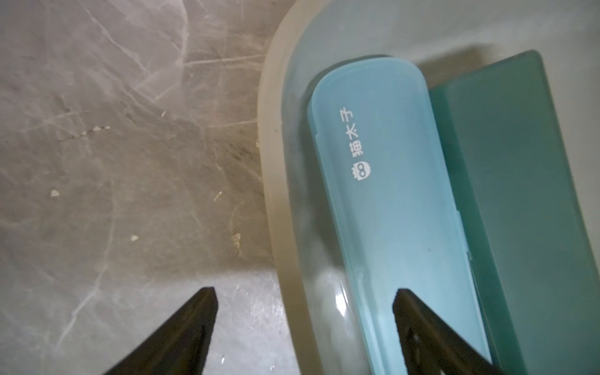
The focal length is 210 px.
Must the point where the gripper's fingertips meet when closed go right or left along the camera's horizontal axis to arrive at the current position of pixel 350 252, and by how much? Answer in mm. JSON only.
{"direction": "right", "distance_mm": 27}

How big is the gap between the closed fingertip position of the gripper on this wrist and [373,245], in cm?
5.0

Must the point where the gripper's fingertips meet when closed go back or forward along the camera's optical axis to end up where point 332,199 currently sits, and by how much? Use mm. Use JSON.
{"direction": "forward", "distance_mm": 20}

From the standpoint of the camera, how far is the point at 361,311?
119 millimetres

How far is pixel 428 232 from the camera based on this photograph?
4.82 inches

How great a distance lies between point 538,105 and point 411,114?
71 millimetres

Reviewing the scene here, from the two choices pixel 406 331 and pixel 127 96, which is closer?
pixel 406 331

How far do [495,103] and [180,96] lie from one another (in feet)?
0.61

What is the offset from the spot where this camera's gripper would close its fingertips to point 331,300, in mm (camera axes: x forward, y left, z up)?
(41, -20, -21)

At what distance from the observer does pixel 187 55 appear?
0.13 meters

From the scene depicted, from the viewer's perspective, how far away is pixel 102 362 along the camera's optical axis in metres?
0.13

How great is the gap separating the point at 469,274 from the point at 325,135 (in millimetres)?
118

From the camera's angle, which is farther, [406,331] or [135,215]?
[135,215]

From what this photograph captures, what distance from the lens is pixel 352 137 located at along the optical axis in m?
0.12

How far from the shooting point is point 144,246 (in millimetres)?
128

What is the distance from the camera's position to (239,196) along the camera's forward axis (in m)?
0.13

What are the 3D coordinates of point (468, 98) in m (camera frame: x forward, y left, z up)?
(0.118, -0.095, 0.044)

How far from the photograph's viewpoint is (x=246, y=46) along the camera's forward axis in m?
0.14

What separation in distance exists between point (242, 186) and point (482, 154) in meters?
0.14

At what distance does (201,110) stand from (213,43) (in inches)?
1.59

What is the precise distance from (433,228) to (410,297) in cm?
5.3

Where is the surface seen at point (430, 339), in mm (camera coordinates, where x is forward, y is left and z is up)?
(70, -43, -49)

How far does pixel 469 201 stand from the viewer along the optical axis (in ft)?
0.40

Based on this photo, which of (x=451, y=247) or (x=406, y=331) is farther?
(x=451, y=247)

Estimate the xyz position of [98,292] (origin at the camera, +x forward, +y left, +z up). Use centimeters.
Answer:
(12.5, 12.2, -6.2)
